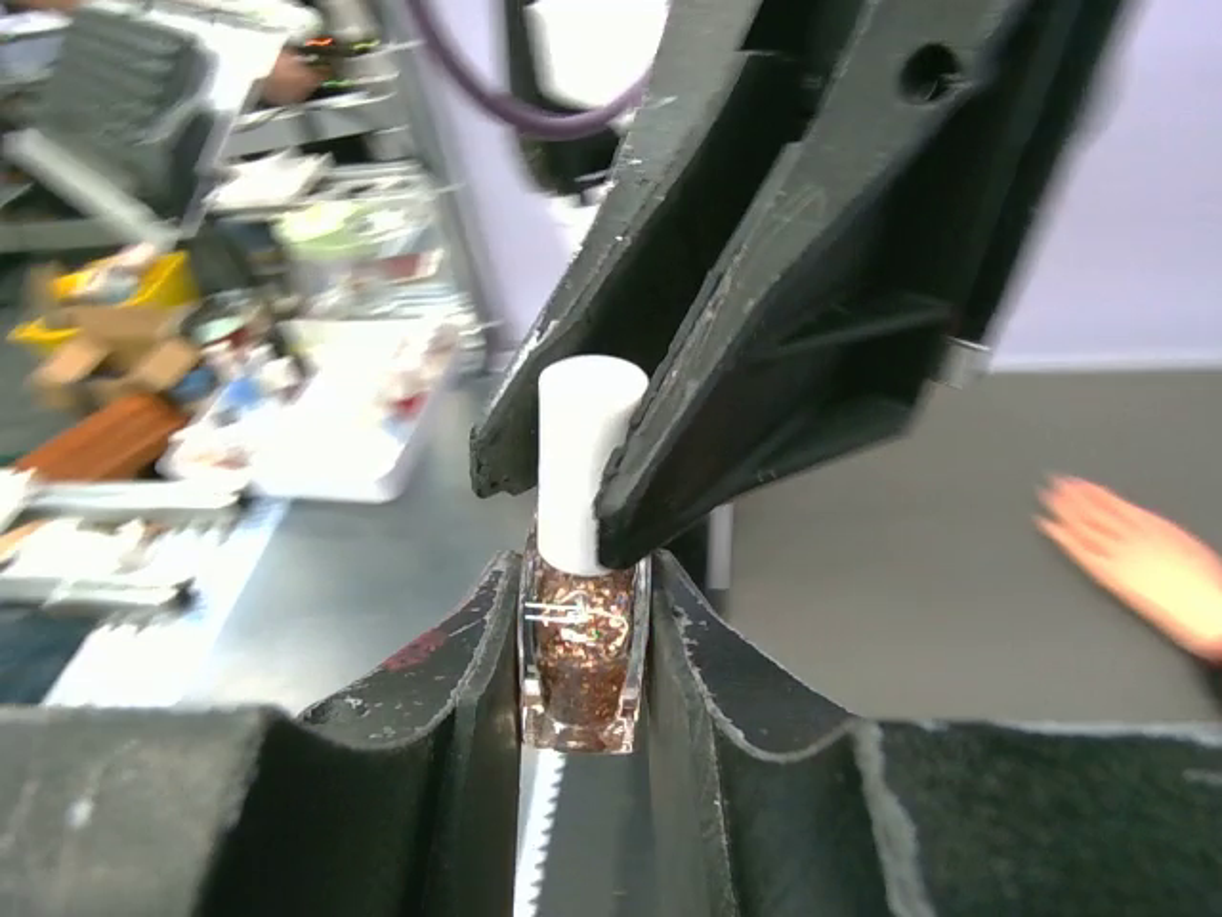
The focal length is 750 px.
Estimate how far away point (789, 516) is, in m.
0.690
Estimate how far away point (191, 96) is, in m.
0.572
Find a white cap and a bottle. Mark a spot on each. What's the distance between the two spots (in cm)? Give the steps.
White cap: pixel (592, 396), depth ~ 10.0 cm
Bottle: pixel (583, 625), depth ~ 11.4 cm
Gap across the image ~ 3.4 cm
Depth gap = 11.4 - 10.0 = 1.4 cm
Straight-line distance = sqrt(gap across the image**2 + depth gap**2) = sqrt(3.4**2 + 1.4**2) = 3.7 cm
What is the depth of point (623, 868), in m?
0.499
